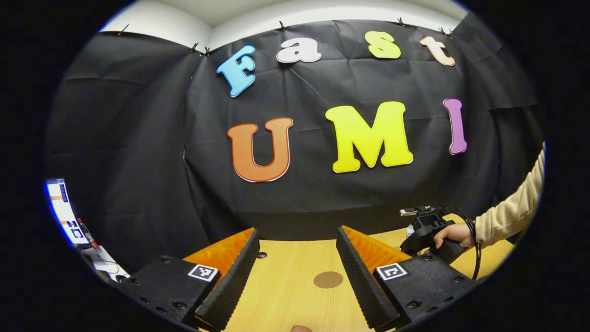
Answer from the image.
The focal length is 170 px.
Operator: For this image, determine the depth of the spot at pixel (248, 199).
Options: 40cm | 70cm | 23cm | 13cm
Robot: 70cm
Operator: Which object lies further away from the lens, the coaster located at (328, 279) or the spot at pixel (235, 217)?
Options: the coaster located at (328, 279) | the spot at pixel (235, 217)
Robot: the spot at pixel (235, 217)
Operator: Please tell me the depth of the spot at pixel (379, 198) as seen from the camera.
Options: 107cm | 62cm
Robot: 62cm
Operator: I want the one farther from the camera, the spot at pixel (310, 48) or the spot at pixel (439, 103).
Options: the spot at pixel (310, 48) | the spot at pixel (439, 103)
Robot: the spot at pixel (310, 48)
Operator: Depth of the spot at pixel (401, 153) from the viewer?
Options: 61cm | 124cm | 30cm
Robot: 61cm
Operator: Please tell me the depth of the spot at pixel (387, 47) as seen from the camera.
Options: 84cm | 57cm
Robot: 57cm
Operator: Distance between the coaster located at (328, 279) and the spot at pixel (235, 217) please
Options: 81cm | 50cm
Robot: 50cm
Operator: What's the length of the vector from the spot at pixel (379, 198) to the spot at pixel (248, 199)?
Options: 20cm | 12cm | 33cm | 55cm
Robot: 55cm
